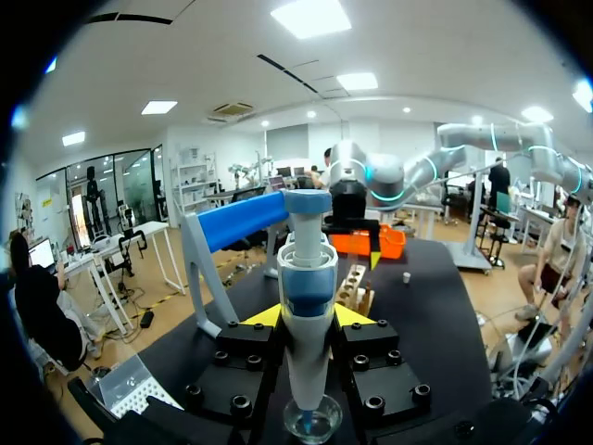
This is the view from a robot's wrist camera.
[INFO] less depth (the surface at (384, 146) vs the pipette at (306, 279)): pipette at (306, 279)
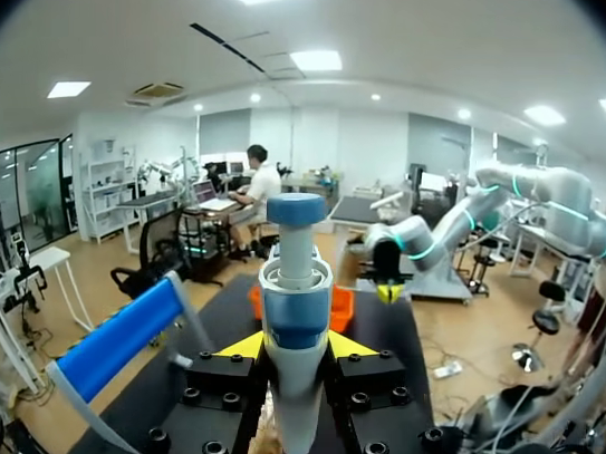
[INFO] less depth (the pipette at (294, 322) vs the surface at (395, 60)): pipette at (294, 322)
